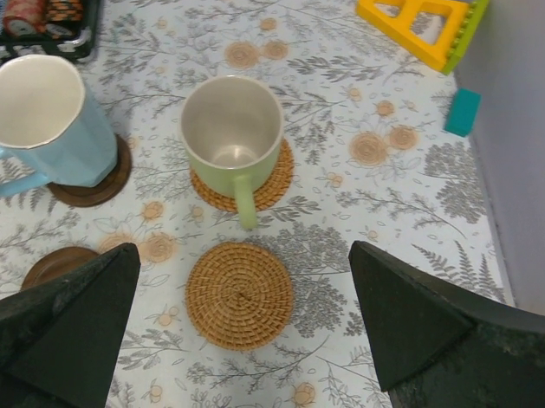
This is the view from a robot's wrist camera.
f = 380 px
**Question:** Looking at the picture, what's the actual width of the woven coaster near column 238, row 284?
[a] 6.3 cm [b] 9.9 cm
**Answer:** b

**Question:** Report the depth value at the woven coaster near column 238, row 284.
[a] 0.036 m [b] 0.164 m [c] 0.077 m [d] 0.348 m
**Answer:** d

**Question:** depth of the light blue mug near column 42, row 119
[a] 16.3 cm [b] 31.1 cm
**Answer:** b

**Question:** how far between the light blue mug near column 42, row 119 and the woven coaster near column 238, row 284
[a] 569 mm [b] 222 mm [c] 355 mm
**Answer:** b

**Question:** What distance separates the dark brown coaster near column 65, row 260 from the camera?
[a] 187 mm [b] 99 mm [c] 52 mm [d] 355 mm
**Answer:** d

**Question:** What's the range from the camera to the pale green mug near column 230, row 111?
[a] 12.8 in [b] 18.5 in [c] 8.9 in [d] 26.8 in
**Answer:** a

